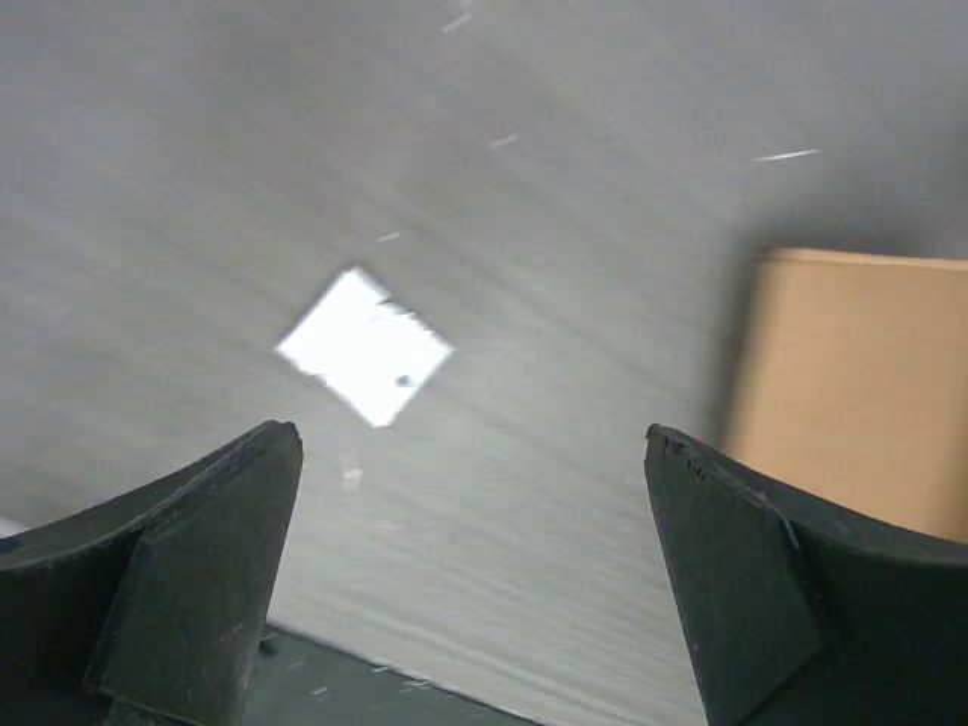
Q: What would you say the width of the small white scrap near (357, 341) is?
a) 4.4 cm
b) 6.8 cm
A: b)
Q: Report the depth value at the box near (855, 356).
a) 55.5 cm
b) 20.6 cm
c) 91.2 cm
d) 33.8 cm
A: d)
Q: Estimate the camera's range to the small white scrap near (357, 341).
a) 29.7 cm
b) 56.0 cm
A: a)
